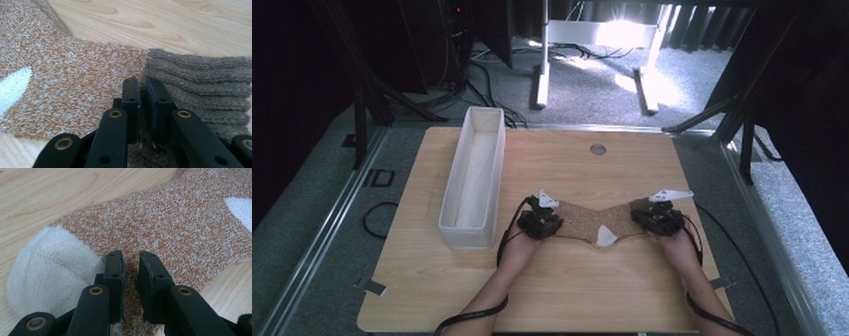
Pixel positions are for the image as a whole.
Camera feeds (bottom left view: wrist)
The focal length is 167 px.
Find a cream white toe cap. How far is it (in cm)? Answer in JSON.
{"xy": [50, 273], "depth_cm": 9.7}
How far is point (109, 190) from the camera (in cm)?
16.8
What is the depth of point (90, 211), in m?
0.132
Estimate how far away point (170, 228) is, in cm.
13.5
